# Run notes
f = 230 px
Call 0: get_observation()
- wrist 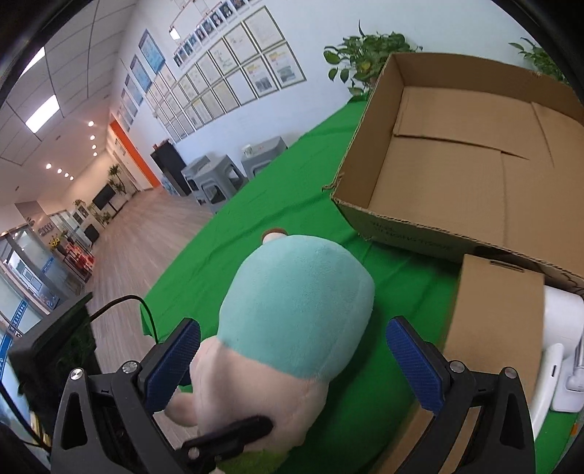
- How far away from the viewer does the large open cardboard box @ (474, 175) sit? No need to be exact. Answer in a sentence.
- From where the picture was taken, the large open cardboard box @ (474, 175) is about 207 mm away.
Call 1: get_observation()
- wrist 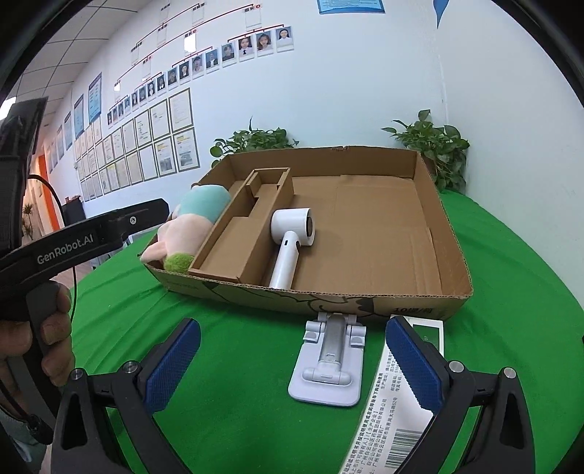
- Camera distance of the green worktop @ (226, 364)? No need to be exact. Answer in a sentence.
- The camera is separated from the green worktop @ (226, 364) by 216 mm.
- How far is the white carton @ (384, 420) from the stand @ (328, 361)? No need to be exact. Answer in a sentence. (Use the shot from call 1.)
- Taking depth into account, the white carton @ (384, 420) and the stand @ (328, 361) are 81 mm apart.
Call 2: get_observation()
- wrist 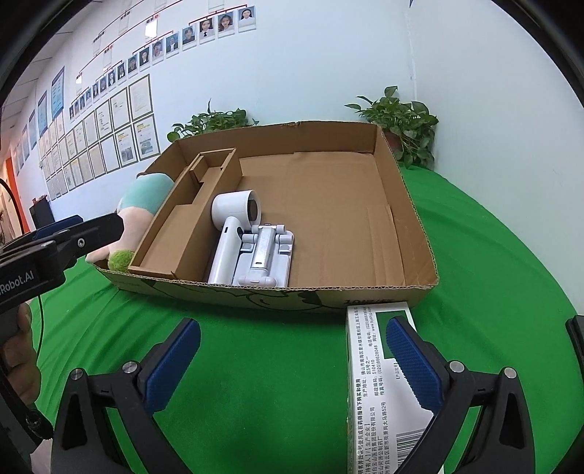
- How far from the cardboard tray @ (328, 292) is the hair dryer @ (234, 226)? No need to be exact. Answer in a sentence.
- Taking depth into account, the hair dryer @ (234, 226) and the cardboard tray @ (328, 292) are 154 mm apart.
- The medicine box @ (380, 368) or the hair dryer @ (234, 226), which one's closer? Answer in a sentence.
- Comparing the hair dryer @ (234, 226) with the medicine box @ (380, 368), the nearer to the camera is the medicine box.
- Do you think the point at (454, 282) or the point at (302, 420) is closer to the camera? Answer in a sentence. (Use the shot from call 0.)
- In the comparison between the point at (454, 282) and the point at (302, 420), the closer to the camera is the point at (302, 420).
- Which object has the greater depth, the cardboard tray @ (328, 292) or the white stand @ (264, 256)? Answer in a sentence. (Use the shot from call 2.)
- Of the cardboard tray @ (328, 292) and the white stand @ (264, 256), the more distant from the viewpoint is the white stand.
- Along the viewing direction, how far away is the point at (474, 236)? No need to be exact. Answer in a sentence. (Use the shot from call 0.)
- The camera sees the point at (474, 236) at a depth of 186 mm.
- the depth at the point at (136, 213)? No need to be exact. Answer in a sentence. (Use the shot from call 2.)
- The distance between the lens and the point at (136, 213) is 253 mm.
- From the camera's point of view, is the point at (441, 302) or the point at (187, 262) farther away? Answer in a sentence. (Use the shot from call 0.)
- Of the point at (187, 262) and the point at (441, 302), the one sitting further away is the point at (187, 262).
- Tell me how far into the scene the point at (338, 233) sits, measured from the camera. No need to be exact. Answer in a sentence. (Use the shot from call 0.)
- Seen from the camera, the point at (338, 233) lies at a depth of 346 mm.
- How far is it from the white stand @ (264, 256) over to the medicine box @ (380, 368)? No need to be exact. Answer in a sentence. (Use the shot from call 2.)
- The 3D distance between the white stand @ (264, 256) and the medicine box @ (380, 368) comes to 176 mm.
